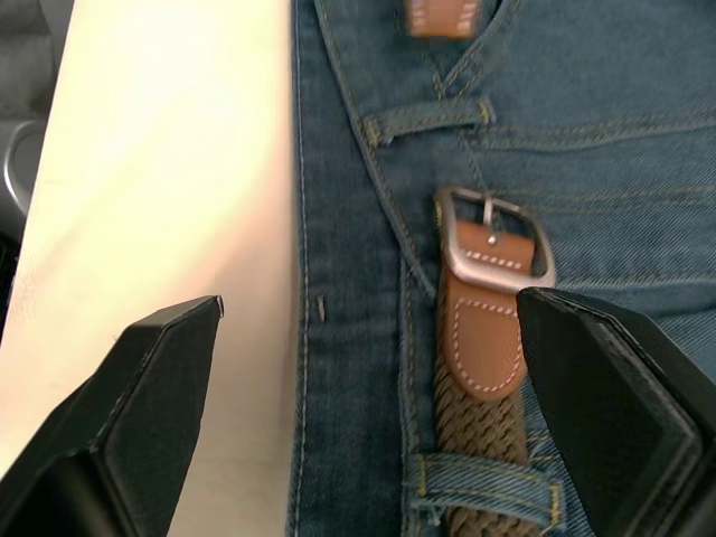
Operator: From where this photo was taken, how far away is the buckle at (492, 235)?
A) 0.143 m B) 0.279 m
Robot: A) 0.143 m
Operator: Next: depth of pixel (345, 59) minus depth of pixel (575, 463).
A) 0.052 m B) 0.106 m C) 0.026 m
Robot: B) 0.106 m
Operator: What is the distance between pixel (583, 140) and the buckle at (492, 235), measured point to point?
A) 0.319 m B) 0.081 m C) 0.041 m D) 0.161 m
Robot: B) 0.081 m
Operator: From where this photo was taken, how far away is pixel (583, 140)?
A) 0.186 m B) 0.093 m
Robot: A) 0.186 m
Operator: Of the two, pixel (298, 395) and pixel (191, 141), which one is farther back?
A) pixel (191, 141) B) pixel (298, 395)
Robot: A) pixel (191, 141)
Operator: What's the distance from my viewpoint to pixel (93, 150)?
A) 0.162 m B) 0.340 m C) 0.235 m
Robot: A) 0.162 m
